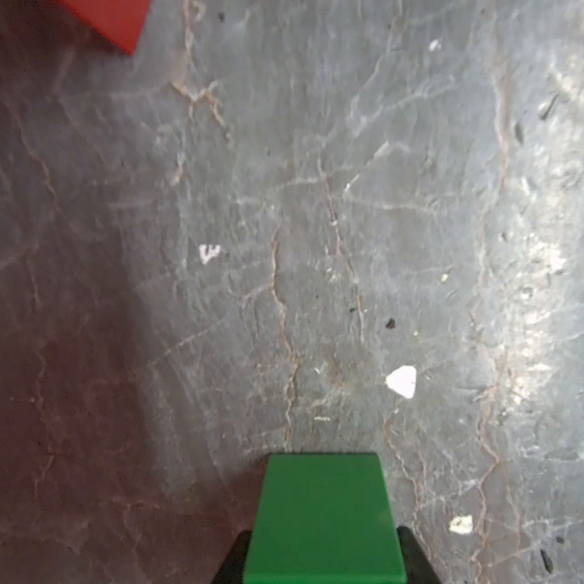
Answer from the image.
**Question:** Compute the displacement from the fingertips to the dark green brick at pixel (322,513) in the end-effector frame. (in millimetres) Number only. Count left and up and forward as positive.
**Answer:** (+0, +16, -3)

